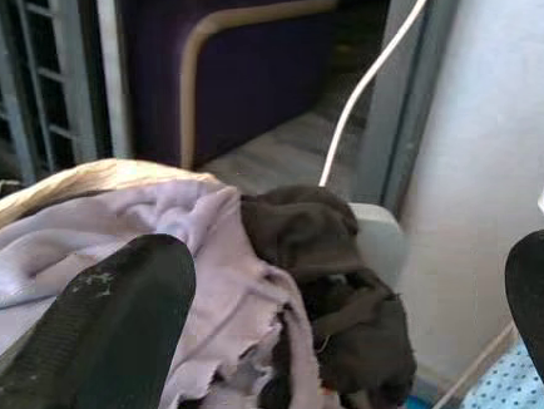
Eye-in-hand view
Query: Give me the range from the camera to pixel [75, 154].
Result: It's roughly 48.4 in from the lens.
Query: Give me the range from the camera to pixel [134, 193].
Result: It's roughly 13.6 in from the lens.
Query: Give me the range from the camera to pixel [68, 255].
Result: It's roughly 11.5 in from the lens.
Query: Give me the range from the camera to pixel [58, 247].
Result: It's roughly 11.6 in from the lens.
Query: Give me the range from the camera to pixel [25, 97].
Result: It's roughly 47.7 in from the lens.
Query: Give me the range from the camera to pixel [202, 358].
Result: It's roughly 9.9 in from the lens.
